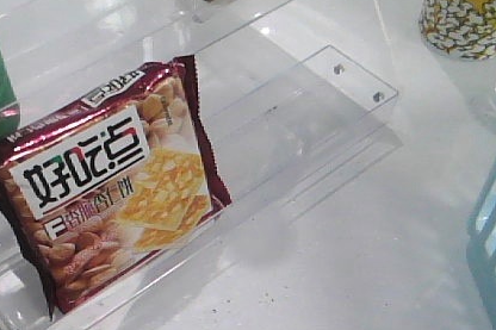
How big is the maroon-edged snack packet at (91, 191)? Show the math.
Real size ≈ 13.4 cm
Edges: (15, 236), (202, 128)
Size in the image = √((202 - 15)² + (236 - 128)²) = 216 px
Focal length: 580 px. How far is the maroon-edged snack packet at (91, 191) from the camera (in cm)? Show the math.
Depth = focal length × real size / size in the image = 580 × 13.4 / 216 = 36.0 cm
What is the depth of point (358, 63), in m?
0.53
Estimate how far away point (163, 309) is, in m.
0.40
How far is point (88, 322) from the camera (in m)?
0.39
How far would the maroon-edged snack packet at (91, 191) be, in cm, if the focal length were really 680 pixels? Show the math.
Depth = focal length × real size / size in the image = 680 × 13.4 / 216 = 42.2 cm
